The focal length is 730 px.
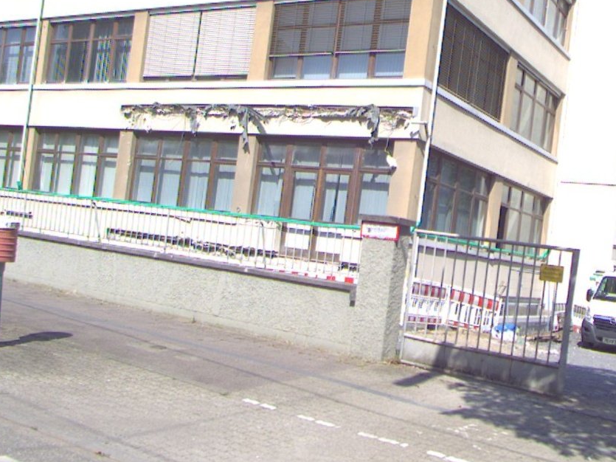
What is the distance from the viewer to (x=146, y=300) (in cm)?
1250

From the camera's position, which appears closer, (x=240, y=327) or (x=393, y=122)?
(x=240, y=327)

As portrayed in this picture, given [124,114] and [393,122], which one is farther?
[124,114]

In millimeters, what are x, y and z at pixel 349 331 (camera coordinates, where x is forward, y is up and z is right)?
(9966, -1323, 586)

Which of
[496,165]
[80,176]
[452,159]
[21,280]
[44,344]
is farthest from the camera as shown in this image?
[80,176]

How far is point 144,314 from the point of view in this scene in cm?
1229

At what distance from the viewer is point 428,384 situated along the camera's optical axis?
8.80 metres

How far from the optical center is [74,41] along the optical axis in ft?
108

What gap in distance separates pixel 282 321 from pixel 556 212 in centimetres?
2141

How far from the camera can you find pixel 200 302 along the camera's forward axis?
38.6 ft

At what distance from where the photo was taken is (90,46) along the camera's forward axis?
29315 mm

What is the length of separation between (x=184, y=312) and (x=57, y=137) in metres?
20.2

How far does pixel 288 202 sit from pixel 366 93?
4134 mm

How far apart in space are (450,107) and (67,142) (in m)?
16.3

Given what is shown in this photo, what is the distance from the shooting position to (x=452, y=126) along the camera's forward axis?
2148 centimetres

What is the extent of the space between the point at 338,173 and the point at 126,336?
41.8 ft

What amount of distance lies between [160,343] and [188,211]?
15.7 meters

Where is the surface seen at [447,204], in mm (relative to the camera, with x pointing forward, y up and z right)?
(22750, 832, 4444)

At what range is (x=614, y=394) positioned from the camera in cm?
971

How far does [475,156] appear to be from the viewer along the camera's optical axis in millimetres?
22969

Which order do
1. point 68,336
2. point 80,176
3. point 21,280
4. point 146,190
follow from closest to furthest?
1. point 68,336
2. point 21,280
3. point 146,190
4. point 80,176

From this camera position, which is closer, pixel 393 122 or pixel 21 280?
pixel 21 280

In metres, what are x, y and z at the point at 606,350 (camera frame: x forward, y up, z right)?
(19.86, -3.27, 8.53)
